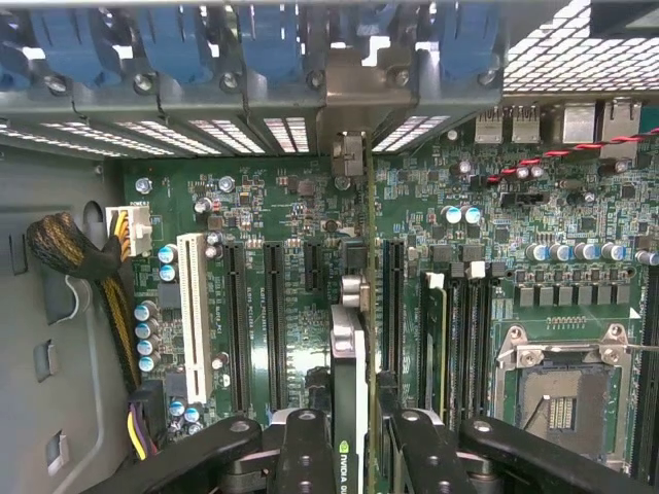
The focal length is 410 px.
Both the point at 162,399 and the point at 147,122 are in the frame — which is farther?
the point at 162,399

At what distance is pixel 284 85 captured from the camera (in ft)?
0.315

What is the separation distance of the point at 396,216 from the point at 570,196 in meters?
0.092

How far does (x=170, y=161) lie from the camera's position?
20.4cm

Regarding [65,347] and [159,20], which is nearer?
[159,20]

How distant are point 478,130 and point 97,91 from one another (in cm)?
15.9

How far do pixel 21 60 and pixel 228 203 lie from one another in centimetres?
12.0

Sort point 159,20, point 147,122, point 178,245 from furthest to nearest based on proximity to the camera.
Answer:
point 178,245, point 147,122, point 159,20

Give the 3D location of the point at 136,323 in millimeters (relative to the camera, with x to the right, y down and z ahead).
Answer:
(-100, 37, 209)

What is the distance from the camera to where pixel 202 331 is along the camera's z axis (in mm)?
206

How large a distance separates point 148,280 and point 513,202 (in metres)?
0.193

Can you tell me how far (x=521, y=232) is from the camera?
8.37 inches

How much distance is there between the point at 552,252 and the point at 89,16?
0.709 feet

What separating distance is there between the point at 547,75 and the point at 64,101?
154 millimetres

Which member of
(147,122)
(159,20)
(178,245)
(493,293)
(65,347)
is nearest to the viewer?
(159,20)

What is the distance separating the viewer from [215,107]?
0.098 metres

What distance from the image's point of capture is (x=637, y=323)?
220 mm

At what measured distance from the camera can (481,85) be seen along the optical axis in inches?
3.83

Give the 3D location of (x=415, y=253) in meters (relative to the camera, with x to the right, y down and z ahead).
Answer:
(0.045, 0.001, 0.212)

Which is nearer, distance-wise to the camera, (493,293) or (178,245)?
(178,245)

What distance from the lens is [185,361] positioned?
8.54 inches

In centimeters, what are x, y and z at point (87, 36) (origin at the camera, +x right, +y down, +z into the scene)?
(-4.8, -4.3, 8.0)

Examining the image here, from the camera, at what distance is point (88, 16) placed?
7.9 cm
